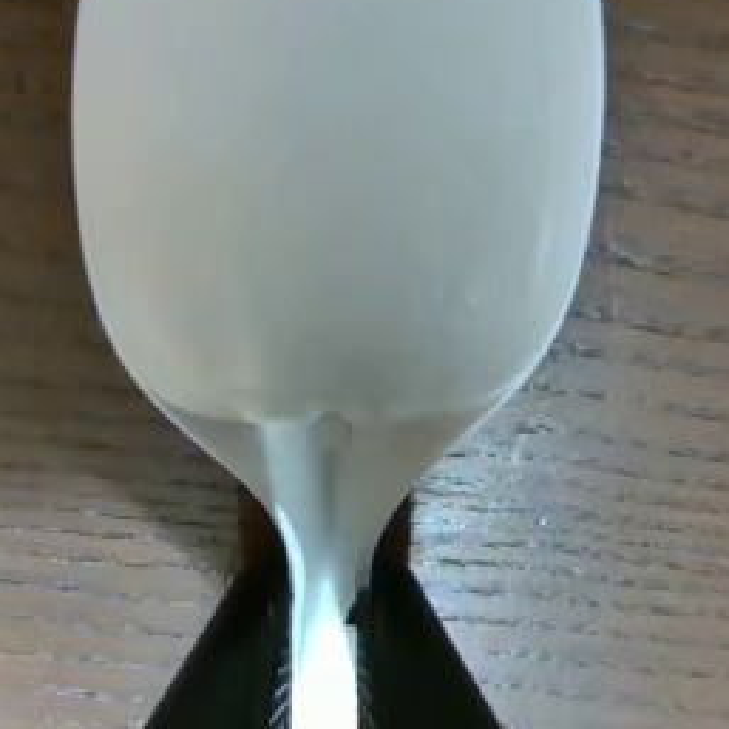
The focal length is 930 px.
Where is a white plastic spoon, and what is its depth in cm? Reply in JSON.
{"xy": [341, 43], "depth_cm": 6.2}
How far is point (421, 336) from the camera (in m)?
0.07
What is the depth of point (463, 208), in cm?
6.8
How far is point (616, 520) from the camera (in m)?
0.09
